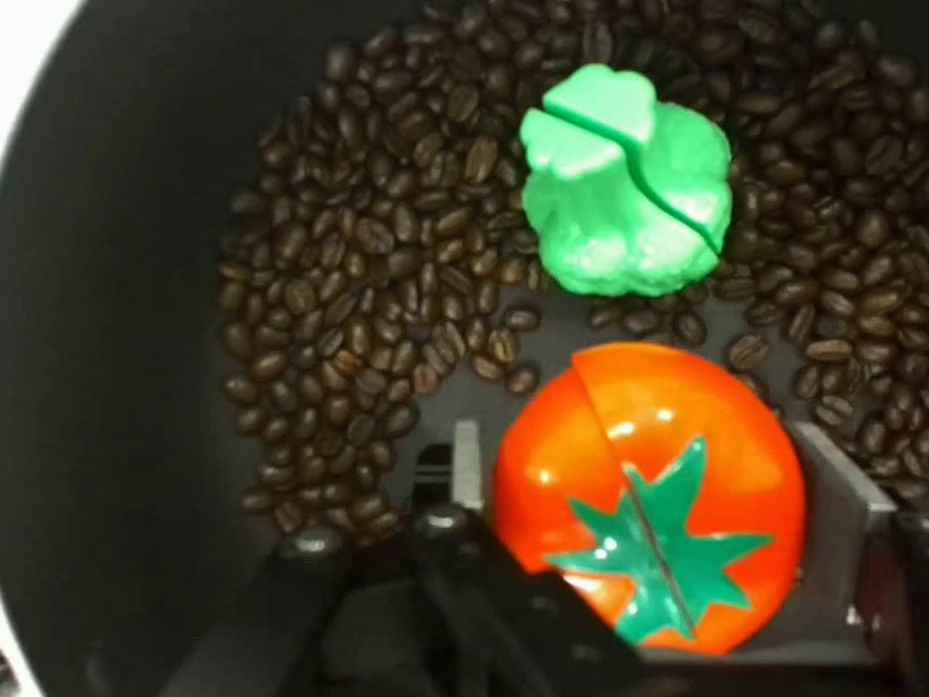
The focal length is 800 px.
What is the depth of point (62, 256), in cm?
16.1
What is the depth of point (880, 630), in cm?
11.8
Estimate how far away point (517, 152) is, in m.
0.226
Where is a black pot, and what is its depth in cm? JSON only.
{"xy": [112, 460], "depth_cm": 19.2}
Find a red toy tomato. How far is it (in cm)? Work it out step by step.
Position in the image: (647, 471)
Edges: (530, 401), (790, 587)
Size in the image = sqrt((790 - 530)^2 + (587 - 401)^2) = 320 px
Actual size: about 5.7 cm
Distance from the camera = focal length * actual size / size in the image = 800 * 5.7 / 320 = 14.2 cm
